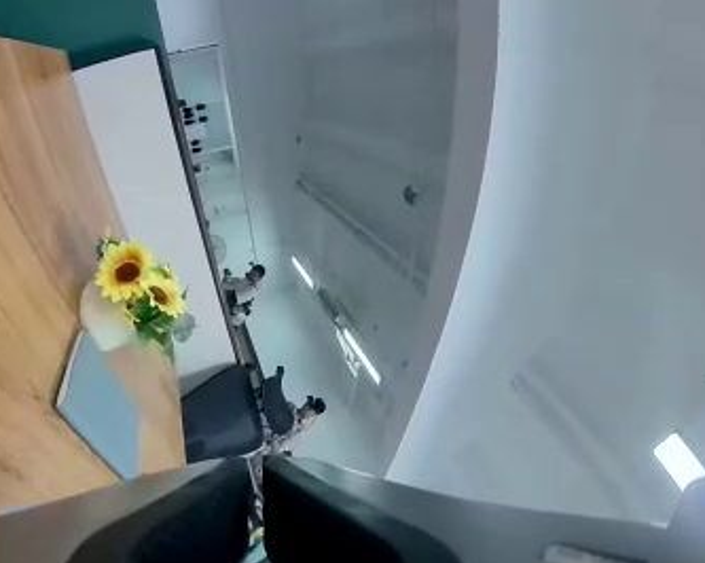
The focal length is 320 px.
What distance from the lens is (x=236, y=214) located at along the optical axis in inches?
200.13

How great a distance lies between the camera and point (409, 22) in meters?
2.520

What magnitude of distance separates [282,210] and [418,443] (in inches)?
163.78

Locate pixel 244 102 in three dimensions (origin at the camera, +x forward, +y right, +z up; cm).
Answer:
(472.6, -163.7, 301.4)

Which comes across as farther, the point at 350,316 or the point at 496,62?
the point at 350,316

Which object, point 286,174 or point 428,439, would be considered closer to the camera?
point 428,439

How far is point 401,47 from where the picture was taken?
8.983 ft

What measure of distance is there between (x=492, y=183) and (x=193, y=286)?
133.9cm

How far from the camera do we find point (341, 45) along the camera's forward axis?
11.165 ft

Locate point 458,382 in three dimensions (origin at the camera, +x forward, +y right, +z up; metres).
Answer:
(2.404, 0.818, -0.742)

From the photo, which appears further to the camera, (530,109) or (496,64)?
(530,109)

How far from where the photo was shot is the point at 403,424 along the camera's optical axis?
2520 millimetres

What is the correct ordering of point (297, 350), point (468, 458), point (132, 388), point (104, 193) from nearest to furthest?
point (132, 388), point (104, 193), point (468, 458), point (297, 350)

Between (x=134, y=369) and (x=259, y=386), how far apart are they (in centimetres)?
80.5

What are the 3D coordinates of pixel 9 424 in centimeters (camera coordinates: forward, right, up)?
(16.0, -29.3, -12.8)

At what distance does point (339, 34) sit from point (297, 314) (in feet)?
13.009

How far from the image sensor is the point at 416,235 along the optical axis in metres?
3.425

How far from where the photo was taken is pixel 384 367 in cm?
450.4

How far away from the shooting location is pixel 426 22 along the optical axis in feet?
7.819

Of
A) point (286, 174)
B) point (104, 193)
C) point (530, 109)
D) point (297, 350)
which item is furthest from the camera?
point (286, 174)

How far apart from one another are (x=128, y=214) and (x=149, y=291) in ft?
1.599

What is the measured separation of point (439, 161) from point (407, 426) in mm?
2258

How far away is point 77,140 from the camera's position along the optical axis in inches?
18.25
